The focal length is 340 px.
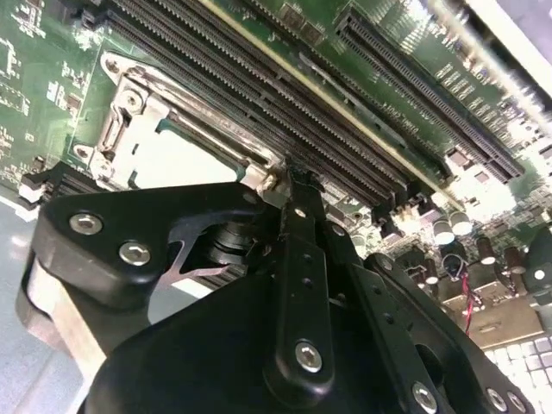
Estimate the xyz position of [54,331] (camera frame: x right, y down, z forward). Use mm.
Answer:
(-49, 28, 75)

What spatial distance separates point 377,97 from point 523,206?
0.282 ft

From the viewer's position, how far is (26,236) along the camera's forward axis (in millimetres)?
194

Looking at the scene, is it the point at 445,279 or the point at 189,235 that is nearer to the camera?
the point at 189,235

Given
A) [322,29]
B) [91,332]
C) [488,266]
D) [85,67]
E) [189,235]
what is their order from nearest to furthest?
1. [91,332]
2. [189,235]
3. [322,29]
4. [85,67]
5. [488,266]

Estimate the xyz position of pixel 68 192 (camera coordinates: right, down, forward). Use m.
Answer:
(-0.113, -0.007, 0.187)

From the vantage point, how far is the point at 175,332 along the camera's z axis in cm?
6.2

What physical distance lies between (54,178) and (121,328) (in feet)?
0.468

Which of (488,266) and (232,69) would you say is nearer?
(232,69)

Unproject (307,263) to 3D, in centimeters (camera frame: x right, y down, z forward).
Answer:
(0.9, 1.5, 8.9)

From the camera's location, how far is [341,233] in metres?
0.122

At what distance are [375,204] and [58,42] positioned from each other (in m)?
0.147

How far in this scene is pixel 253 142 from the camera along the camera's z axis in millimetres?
147

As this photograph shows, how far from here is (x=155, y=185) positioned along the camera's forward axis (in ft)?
0.546

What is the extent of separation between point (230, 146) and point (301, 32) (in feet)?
0.180

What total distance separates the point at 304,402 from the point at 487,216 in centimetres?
13.8

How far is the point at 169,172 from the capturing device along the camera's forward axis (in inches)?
6.24

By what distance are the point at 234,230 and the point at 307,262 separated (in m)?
0.028

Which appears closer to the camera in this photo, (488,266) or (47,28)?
(47,28)

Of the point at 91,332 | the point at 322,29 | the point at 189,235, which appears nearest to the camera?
the point at 91,332

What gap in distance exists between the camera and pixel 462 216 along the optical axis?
153mm

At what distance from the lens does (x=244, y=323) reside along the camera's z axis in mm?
71

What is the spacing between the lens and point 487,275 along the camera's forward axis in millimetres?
167
